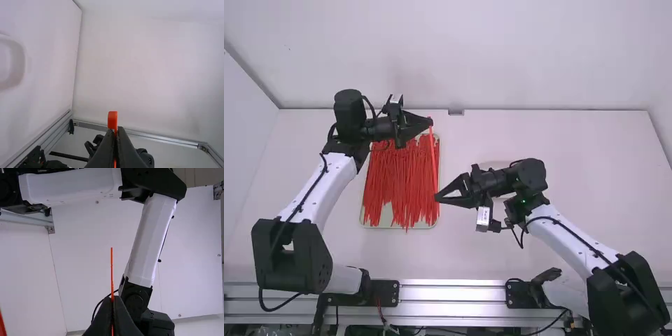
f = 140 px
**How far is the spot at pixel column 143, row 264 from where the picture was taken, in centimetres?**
26.4 cm

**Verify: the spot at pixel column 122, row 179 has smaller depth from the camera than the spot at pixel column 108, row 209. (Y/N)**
Y

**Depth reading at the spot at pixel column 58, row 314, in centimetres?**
77.5 cm

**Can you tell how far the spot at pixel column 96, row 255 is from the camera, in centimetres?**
78.9 cm

